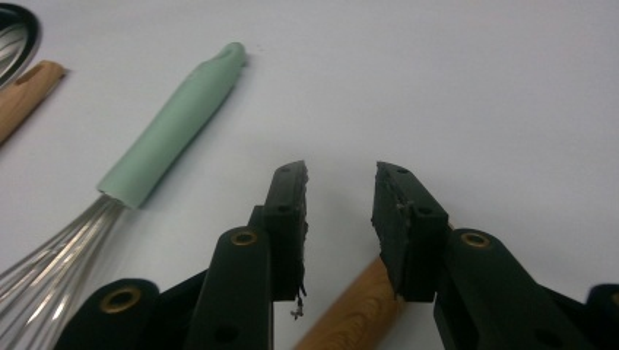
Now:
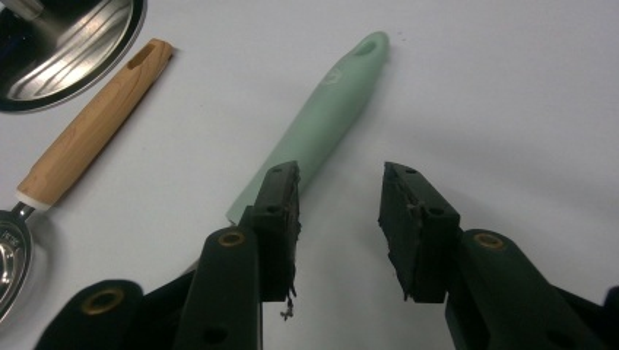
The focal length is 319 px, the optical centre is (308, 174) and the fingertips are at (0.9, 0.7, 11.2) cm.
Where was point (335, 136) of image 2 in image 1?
[199, 121]
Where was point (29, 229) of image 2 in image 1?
out of view
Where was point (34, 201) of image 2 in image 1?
out of view
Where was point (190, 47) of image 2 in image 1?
[82, 67]
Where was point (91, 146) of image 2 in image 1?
out of view
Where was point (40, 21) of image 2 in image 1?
out of view
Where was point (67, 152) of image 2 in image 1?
out of view
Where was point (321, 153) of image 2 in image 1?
[182, 142]
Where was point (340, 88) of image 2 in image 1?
[202, 82]
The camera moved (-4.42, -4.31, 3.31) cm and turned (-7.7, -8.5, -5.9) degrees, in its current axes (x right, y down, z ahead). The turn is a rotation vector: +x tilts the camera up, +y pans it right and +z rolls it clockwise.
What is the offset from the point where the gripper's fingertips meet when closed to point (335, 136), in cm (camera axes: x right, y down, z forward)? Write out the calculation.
Same point in image 1: (199, 121)
Lens distortion: small
With the camera's turn undone = (199, 121) rotated by (7.7, 8.5, 5.9) degrees = (255, 70)
Shift in x = 255 − 335 = -80 px
Pixels from centre = 255 − 308 = -53 px
Depth = (focal length × move right − pixels from centre × move ahead) ÷ shift = (319 × (-4.42) − (-53) × 3.31) ÷ (-80) = (-1409.98 − (-175.43)) ÷ (-80) = -1234.55 ÷ (-80) = 15.4 cm
Right of the camera = (x − centre x) × depth ÷ focal length = (335 − 308) × 15.4 ÷ 319 = 1.3 cm
Down from the camera = (y − centre y) × depth ÷ focal length = (136 − 174) × 15.4 ÷ 319 = -1.8 cm
Offset = (right, down, depth) − fingertips = (1.3, -1.8, 15.4) − (0.9, 0.7, 11.2) = (0.4, -2.5, 4.2) cm
Between the fingers? no
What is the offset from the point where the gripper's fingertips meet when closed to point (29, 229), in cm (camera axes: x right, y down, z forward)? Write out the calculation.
Same point in image 1: out of view, so can't triangulate
Depth ≈ 16.8 cm
Right of the camera ≈ -14.9 cm
Down from the camera ≈ 3.0 cm
Offset = (right, down, depth) − fingertips = (-14.9, 3.0, 16.8) − (0.9, 0.7, 11.2) = (-15.8, 2.3, 5.6) cm
Between the fingers? no
